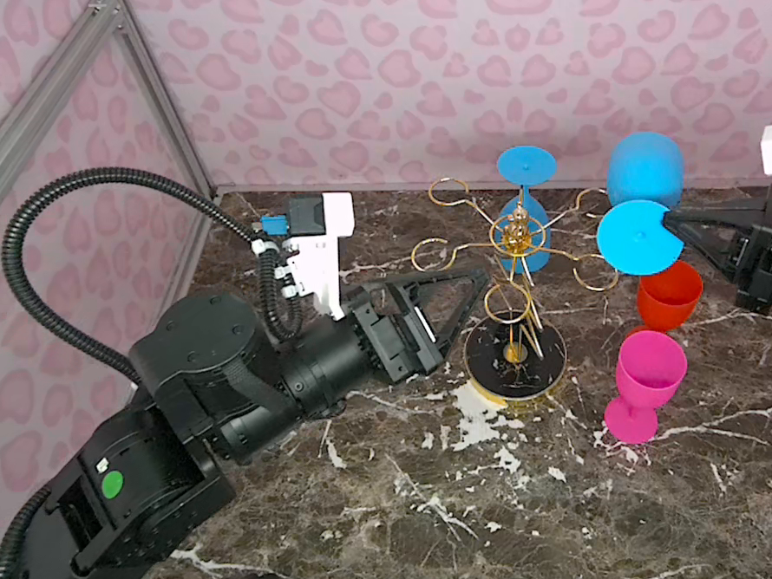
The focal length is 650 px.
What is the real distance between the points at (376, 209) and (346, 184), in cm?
10.1
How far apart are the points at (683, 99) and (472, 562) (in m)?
0.81
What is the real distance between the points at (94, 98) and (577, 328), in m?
0.80
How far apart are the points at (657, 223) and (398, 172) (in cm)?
75.7
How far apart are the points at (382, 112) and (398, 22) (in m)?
0.17
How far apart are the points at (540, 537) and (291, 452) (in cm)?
35.8
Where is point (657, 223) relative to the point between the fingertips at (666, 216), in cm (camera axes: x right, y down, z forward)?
-0.7, 0.6, 0.3
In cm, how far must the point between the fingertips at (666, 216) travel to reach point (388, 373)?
27.9
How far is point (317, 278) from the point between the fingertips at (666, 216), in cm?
29.8
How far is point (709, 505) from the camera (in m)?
0.86
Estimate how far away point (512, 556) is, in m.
0.82
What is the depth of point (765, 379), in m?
0.98
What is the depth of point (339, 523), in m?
0.85
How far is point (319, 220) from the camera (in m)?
0.46
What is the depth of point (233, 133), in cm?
117.9
